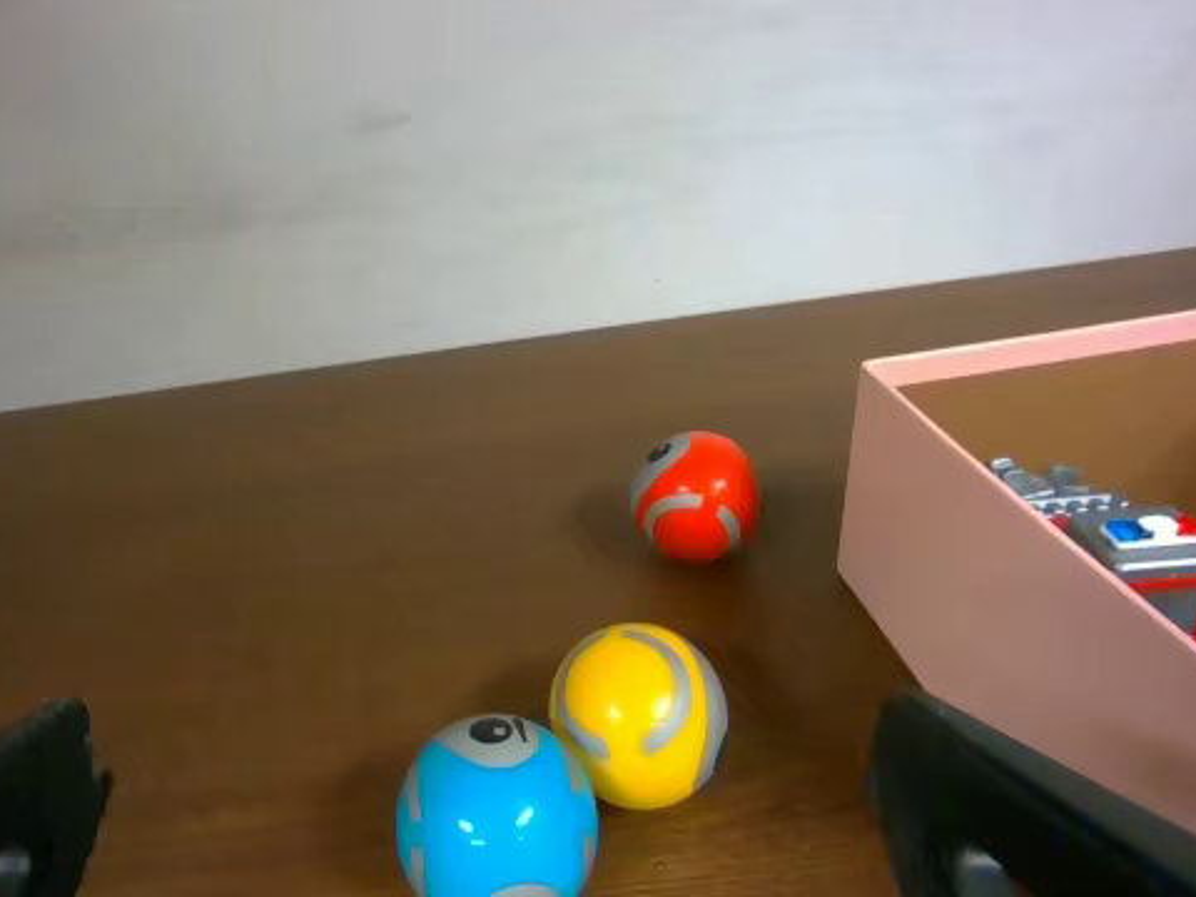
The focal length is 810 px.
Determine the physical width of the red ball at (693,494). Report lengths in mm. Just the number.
54
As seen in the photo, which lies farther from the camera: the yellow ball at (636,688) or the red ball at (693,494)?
red ball
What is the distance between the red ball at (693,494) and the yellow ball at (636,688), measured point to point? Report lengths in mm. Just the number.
121
